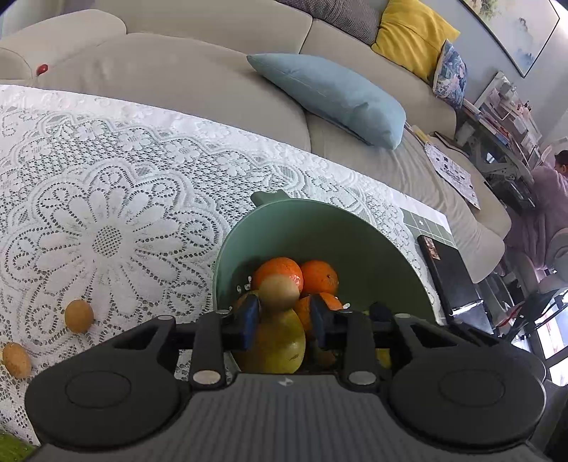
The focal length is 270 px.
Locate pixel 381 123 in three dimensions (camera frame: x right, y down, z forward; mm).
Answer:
(230, -271, 563)

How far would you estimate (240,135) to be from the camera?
41.2 cm

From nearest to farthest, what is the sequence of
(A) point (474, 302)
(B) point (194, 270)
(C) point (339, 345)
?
(C) point (339, 345), (B) point (194, 270), (A) point (474, 302)

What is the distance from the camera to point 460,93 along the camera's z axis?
1.05 m

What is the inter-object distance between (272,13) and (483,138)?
131.9 centimetres

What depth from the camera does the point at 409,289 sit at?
23.4 cm

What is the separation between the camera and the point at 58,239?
7.10 inches

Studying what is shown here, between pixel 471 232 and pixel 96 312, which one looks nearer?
pixel 96 312

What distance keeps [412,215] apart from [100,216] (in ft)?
1.76

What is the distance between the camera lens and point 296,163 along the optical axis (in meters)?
0.43

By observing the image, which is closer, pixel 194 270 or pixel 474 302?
pixel 194 270

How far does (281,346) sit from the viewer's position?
159 millimetres

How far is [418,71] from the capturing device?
1019mm

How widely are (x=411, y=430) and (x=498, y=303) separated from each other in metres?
1.67

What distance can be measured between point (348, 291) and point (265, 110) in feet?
1.41

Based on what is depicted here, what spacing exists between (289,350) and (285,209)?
11.0cm

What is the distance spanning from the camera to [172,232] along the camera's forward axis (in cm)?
24.6

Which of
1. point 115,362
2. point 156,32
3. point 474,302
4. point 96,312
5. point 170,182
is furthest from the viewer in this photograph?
point 156,32

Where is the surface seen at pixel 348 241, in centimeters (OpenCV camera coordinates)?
(6.2, 0.4, 25.4)

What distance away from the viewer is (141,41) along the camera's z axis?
56.7 centimetres

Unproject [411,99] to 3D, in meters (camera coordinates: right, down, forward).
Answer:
(0.626, -0.683, 1.077)

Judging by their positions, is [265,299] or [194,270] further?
[194,270]

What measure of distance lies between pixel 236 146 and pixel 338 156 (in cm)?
26.3
